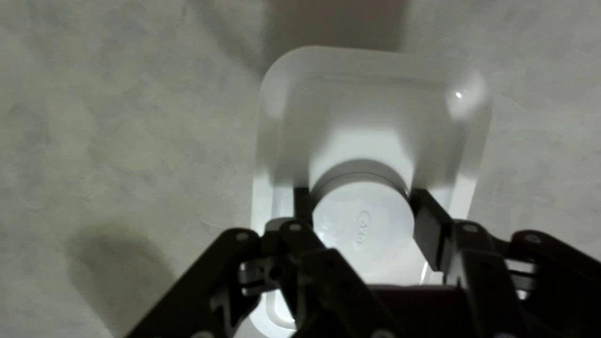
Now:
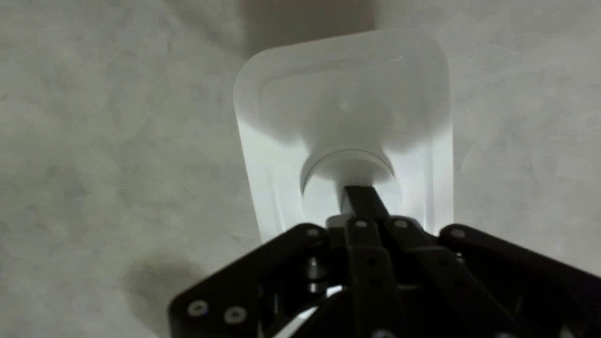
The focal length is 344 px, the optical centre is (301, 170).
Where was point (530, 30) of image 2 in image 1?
[541, 91]
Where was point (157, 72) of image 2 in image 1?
[163, 33]
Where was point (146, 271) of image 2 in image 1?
[98, 239]
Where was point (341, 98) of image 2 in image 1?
[376, 118]
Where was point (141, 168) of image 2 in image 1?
[119, 130]
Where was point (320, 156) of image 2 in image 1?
[338, 171]
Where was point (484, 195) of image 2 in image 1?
hidden
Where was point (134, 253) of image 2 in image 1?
[88, 218]
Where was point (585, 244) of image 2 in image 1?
hidden
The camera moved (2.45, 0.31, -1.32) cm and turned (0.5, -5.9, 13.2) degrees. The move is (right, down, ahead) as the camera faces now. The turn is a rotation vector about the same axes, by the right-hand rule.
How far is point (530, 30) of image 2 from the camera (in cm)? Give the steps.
Match in image 1: (541, 91)
Lens distortion: small
Corrected for the turn = (541, 91) rotated by (-0.5, 5.9, -13.2) degrees = (570, 27)
Disparity in x = 570 - 530 = 40 px
Pixels from centre = 570 - 301 = 269 px
Depth = (focal length * move right - pixels from centre * move ahead) / disparity = (344 * 2.45 - 269 * (-1.32)) / 40 = (842.8 - (-355.08)) / 40 = 1197.88 / 40 = 29.9 cm
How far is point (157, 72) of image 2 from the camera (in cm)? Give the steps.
Match in image 1: (163, 33)
Lens distortion: small
Corrected for the turn = (163, 33) rotated by (-0.5, 5.9, -13.2) degrees = (177, 71)
Disparity in x = 177 - 157 = 20 px
Pixels from centre = 177 - 301 = -124 px
Depth = (focal length * move right - pixels from centre * move ahead) / disparity = (344 * 2.45 - (-124) * (-1.32)) / 20 = (842.8 - 163.68) / 20 = 679.12 / 20 = 34.0 cm
